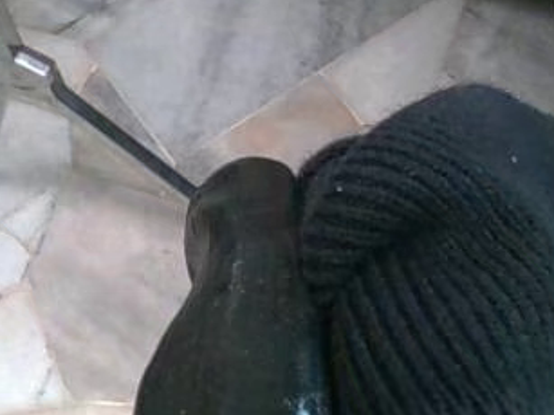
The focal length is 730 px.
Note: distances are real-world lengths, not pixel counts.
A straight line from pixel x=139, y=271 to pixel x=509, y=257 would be 85 cm long.
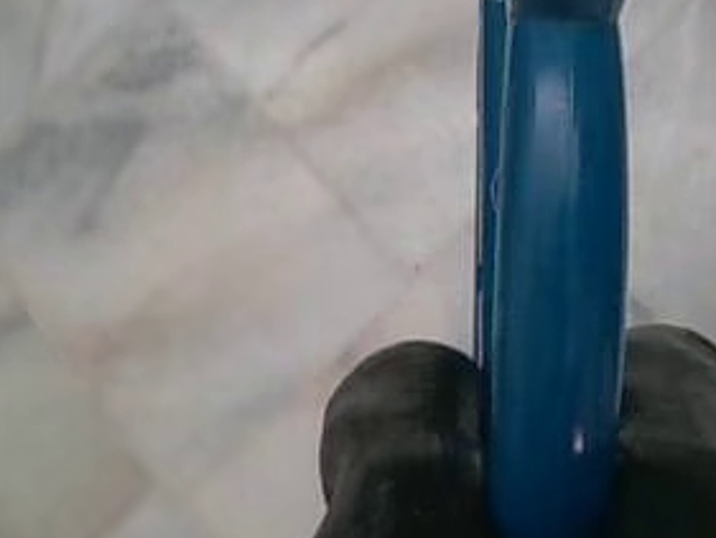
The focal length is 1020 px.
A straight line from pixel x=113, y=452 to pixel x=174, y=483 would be 6 cm long.
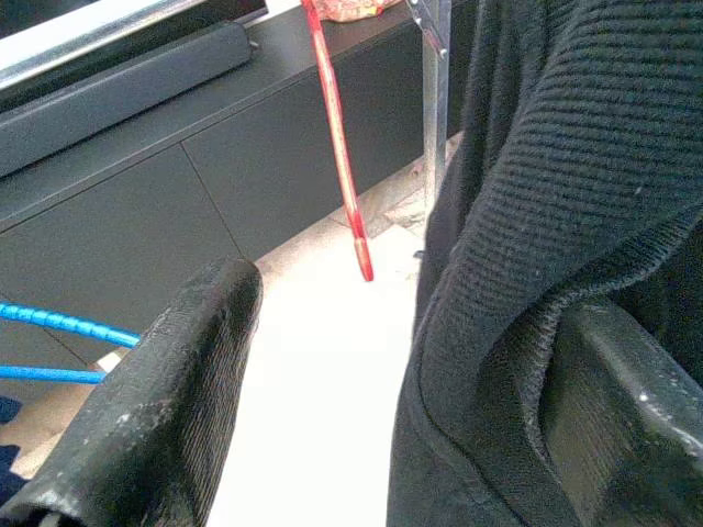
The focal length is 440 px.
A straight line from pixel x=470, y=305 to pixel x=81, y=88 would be 83 cm long.
